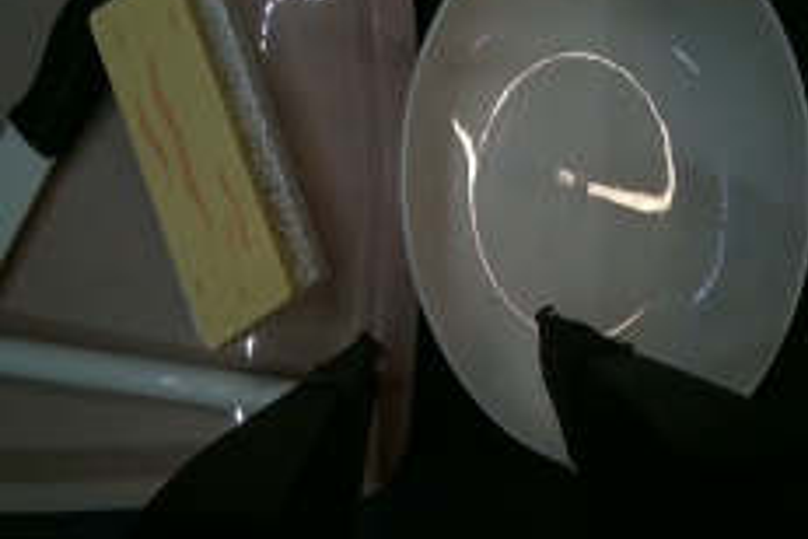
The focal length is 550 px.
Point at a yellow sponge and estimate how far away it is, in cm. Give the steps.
Pixel: (232, 264)
Edges: (144, 173), (239, 138)
Size in the image = sqrt((239 - 144)^2 + (173 - 138)^2) = 101 px
Actual size ≈ 2.8 cm
Depth = focal length * actual size / size in the image = 550 * 2.8 / 101 = 15.2 cm
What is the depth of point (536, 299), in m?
0.183
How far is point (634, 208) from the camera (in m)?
0.183
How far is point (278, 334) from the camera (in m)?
0.185
